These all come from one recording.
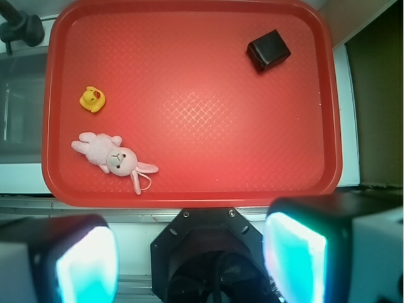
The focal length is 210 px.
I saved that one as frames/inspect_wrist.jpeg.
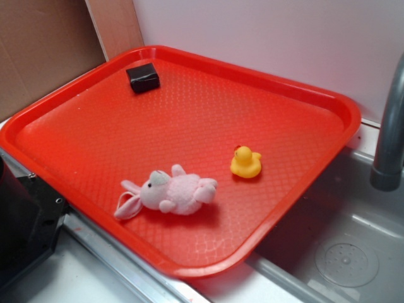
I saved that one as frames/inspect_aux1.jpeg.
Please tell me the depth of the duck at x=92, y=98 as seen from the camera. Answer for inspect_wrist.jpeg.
The duck at x=92, y=98 sits about 0.268m away.
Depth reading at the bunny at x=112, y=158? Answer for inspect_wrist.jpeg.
Approximately 0.251m.
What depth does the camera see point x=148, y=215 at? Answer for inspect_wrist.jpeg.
The camera is 0.282m from point x=148, y=215.
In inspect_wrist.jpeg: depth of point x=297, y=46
About 0.300m.
